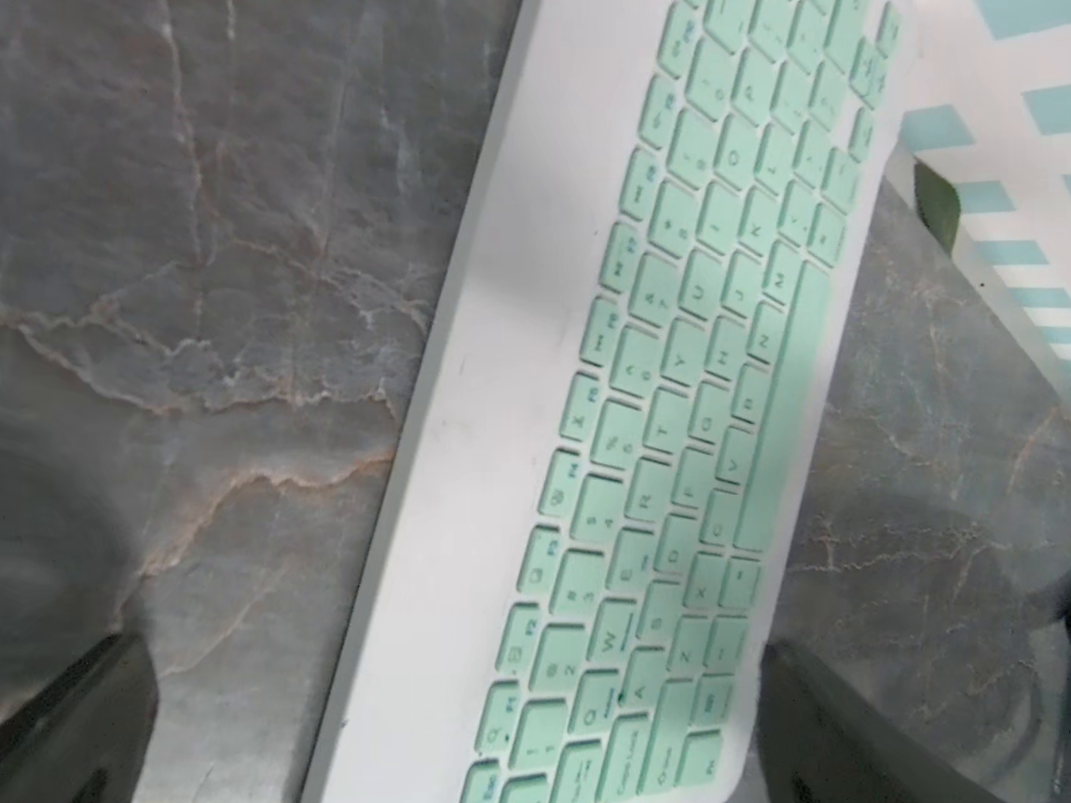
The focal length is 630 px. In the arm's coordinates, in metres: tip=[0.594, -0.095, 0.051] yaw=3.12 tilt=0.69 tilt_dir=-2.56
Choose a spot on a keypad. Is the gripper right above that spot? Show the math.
Keypad: pixel (662, 406)
Going straight down, the gripper lands at: (354, 583)
Offset right in the image: about 0.085 m
Offset up in the image: about 0.024 m
Image right, in the arm's axes = (cos(yaw), sin(yaw)) = (cos(3.12), sin(3.12)) = (-1.000, 0.022)
Image up, in the arm's axes = (-sin(yaw), cos(yaw)) = (-0.022, -1.000)
Move = offset right * image right + offset up * image up = 0.085 * (-1.000, 0.022) + 0.024 * (-0.022, -1.000) = (-0.086, -0.022) m
Goal = tip + move = (0.594, -0.095) + (-0.086, -0.022) = (0.508, -0.117) m
Distance to move = sqrt((-0.086)^2 + (-0.022)^2) = 0.089 m
Lined up (within 0.02 m)? 0.089 >= 0.02, so no
